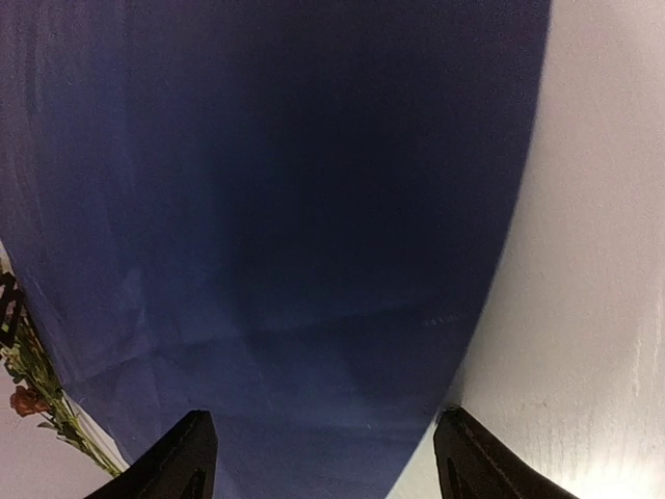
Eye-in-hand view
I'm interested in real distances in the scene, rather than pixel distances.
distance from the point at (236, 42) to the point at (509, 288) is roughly 9 centimetres
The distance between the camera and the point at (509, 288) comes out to 7 centimetres.
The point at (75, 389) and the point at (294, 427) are 41 centimetres apart.
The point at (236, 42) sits 9 centimetres from the camera.
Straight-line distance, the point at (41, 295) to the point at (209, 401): 29 centimetres.
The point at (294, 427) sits 13 centimetres from the camera.
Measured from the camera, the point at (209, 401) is 16 centimetres away.
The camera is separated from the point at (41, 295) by 30 centimetres.
